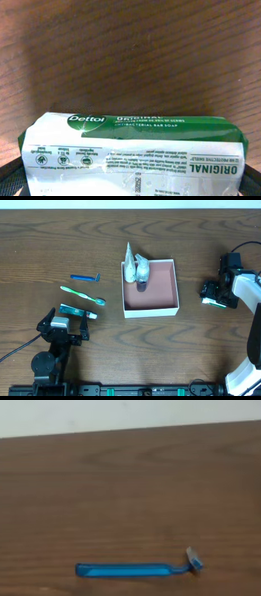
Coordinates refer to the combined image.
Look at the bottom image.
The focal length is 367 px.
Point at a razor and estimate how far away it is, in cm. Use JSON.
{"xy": [137, 570], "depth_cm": 33.3}
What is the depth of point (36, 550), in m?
0.368
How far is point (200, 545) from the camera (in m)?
0.367
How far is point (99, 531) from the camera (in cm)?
39.1
